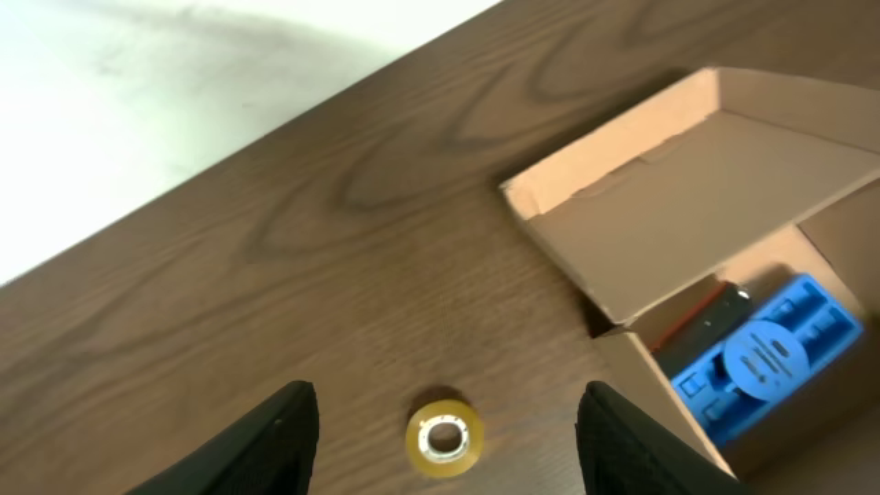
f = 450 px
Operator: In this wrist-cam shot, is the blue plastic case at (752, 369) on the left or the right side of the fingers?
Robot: right
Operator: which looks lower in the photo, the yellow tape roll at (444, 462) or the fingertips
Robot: the yellow tape roll at (444, 462)
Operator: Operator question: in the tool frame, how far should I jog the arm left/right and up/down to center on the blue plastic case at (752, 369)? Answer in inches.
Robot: right by 8.4; down by 5.3
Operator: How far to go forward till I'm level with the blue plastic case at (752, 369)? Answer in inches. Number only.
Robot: 6.5
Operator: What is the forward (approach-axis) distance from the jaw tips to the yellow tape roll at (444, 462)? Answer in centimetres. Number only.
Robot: 15.0
